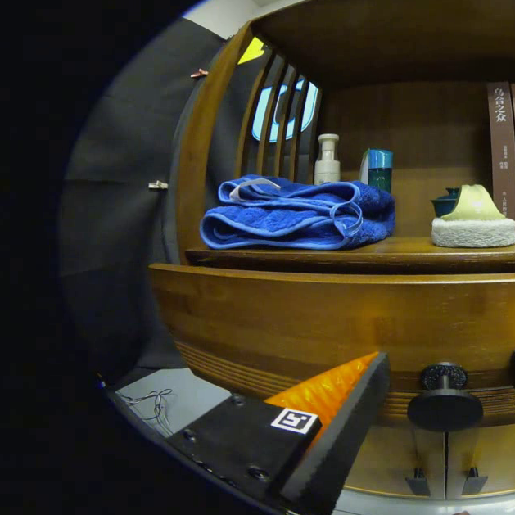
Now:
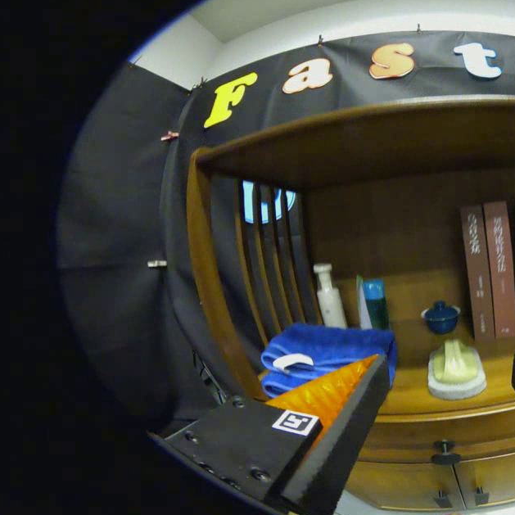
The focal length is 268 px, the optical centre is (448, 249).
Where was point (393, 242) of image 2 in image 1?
[409, 137]
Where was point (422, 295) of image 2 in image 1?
[435, 189]
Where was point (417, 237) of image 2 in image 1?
[435, 133]
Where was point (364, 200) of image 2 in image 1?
[386, 97]
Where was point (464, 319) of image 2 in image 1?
hidden
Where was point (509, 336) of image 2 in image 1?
out of view
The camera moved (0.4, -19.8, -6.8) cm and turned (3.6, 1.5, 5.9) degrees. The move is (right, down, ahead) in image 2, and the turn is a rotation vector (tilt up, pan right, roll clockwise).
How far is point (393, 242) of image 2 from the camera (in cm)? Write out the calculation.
Same point in image 1: (409, 137)
Lens distortion: too large to triangulate
Estimated depth ≈ 56.4 cm
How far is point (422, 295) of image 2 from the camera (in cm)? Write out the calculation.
Same point in image 1: (435, 189)
Lens distortion: too large to triangulate
Estimated depth ≈ 57.8 cm
